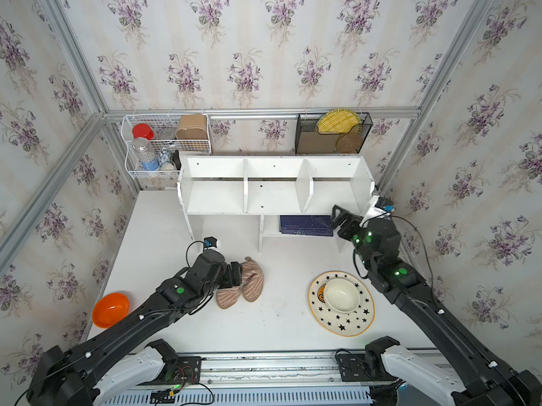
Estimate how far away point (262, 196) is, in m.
0.863
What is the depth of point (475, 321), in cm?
78.7
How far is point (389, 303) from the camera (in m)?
0.547
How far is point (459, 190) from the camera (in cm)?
85.6
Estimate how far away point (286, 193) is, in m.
0.874
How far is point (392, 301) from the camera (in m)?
0.537
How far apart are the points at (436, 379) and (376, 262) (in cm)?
24.4
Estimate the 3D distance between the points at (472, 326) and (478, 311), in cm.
5.5
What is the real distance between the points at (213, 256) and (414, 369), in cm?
51.0
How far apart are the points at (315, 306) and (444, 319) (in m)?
0.434
